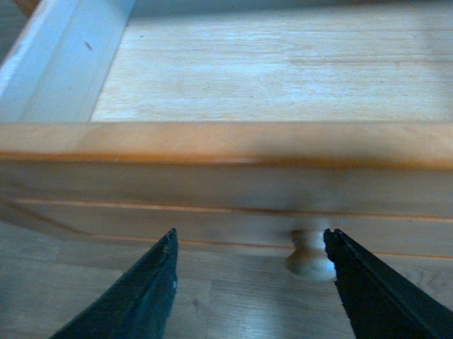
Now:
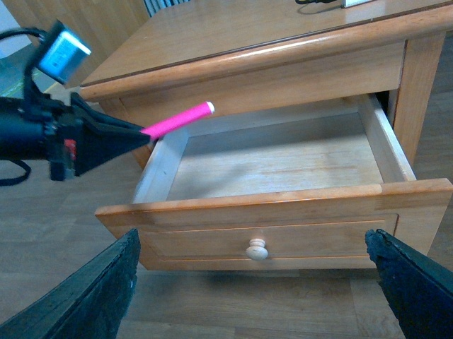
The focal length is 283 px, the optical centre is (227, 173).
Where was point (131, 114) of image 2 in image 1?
out of view
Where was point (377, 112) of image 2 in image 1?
out of view
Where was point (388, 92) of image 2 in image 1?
out of view
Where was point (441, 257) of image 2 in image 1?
out of view
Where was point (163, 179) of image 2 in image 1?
[86, 60]
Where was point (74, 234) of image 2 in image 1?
out of view
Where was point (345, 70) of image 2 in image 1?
out of view
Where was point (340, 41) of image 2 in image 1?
out of view
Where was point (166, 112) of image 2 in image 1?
out of view
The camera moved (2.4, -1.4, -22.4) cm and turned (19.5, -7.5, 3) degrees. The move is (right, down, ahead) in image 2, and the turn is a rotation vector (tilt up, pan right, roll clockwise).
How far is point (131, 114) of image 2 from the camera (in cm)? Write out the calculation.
Match in image 1: out of view, so can't triangulate
Estimated depth ≈ 43.3 cm
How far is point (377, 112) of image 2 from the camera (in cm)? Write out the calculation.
Match in image 1: out of view, so can't triangulate
Estimated depth ≈ 38.2 cm
